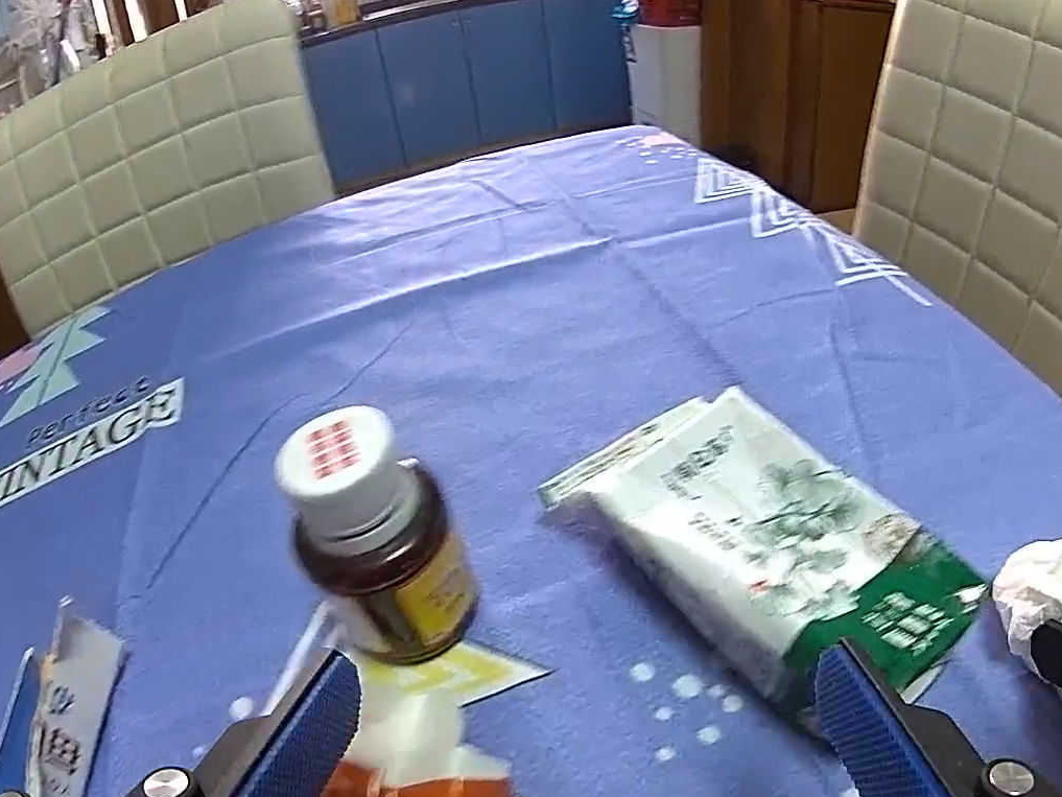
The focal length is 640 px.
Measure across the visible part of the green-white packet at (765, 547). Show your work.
Real span ≈ 5.7 cm
Edge pixels: (697, 628), (834, 469)
Apparent span = √((834 - 697)² + (628 - 469)²) = 210 px
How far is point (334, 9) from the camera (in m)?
2.236
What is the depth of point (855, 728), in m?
0.095
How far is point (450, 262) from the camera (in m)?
0.341
